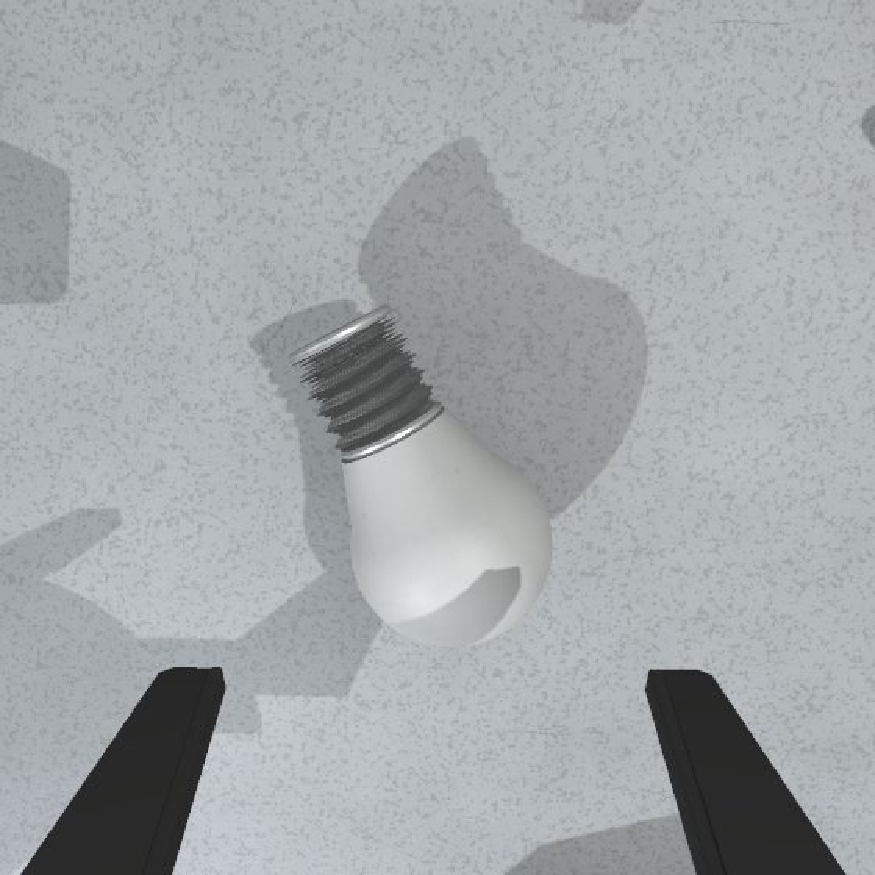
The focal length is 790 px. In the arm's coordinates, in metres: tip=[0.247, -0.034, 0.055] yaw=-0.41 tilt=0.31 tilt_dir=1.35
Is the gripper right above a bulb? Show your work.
Bulb: at (425, 496)
Spot straight below the gripper: (448, 560)
Offset right in the image: about -0.006 m
Offset up in the image: about 0.012 m
Image right, in the arm's axes = (cos(yaw), sin(yaw)) = (cos(-0.41), sin(-0.41)) = (0.917, -0.399)
Image up, in the arm's axes = (-sin(yaw), cos(yaw)) = (0.399, 0.917)
Move = offset right * image right + offset up * image up = -0.006 * (0.917, -0.399) + 0.012 * (0.399, 0.917) = (-0.001, 0.013) m
Target = tip + move = (0.247, -0.034) + (-0.001, 0.013) = (0.246, -0.021) m
Length of the move = sqrt((-0.001)^2 + 0.013^2) = 0.013 m
Lined up (within 0.02 m)? 0.013 < 0.02, so yes
